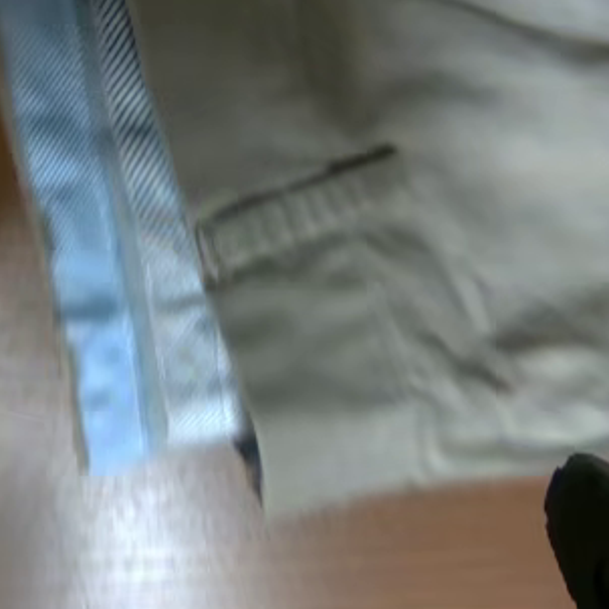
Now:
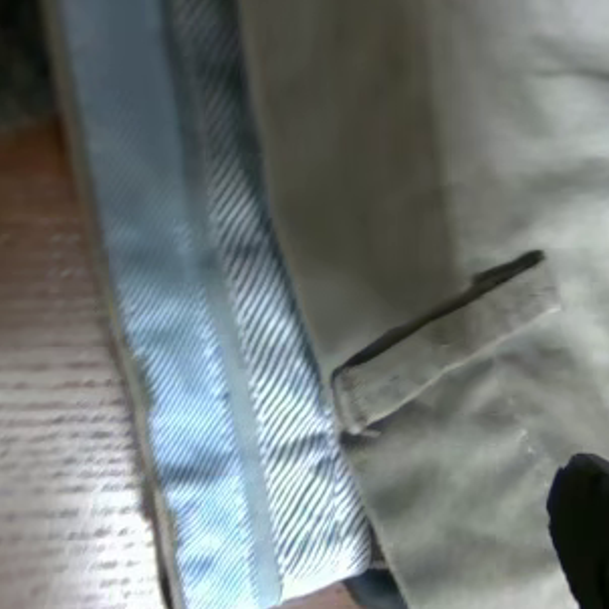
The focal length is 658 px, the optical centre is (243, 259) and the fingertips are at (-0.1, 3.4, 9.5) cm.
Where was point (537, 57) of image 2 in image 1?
out of view
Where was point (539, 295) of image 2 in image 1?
[390, 184]
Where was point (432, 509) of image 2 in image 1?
[281, 348]
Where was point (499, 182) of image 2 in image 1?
[352, 83]
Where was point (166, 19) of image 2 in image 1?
out of view
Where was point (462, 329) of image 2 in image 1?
[315, 203]
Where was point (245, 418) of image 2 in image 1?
[133, 270]
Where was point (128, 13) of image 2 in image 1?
out of view
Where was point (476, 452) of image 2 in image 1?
[324, 306]
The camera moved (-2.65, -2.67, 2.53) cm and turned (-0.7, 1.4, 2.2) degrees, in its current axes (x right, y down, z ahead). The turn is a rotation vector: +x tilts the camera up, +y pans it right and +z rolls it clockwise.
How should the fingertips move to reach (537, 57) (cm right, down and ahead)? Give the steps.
Match in image 1: out of view, so can't triangulate
Estimated depth ≈ 11.9 cm
Right of the camera = (x - centre x) * depth / focal length = (537 - 243) * 11.9 / 658 = 5.3 cm
Down from the camera = (y - centre y) * depth / focal length = (57 - 259) * 11.9 / 658 = -3.7 cm
Offset = (right, down, depth) - fingertips = (5.3, -3.7, 11.9) - (-0.1, 3.4, 9.5) = (5.4, -7.1, 2.4) cm
Between the fingers? no
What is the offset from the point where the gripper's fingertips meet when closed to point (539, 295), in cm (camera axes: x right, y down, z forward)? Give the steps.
Match in image 1: (390, 184)
Lens distortion: small
With the camera's turn undone = (390, 184) rotated by (0.7, -1.4, -2.2) degrees = (370, 171)
Parallax in x = 370 - 539 = -169 px
Pixels from centre = 370 - 243 = 127 px
Depth = (focal length * move right - pixels from centre * move ahead) / parallax = (658 * (-2.65) - 127 * 2.53) / (-169) = (-1743.7 - 321.31) / (-169) = -2065.01 / (-169) = 12.2 cm
Right of the camera = (x - centre x) * depth / focal length = (539 - 243) * 12.2 / 658 = 5.5 cm
Down from the camera = (y - centre y) * depth / focal length = (295 - 259) * 12.2 / 658 = 0.7 cm
Offset = (right, down, depth) - fingertips = (5.5, 0.7, 12.2) - (-0.1, 3.4, 9.5) = (5.6, -2.7, 2.7) cm
Between the fingers? no
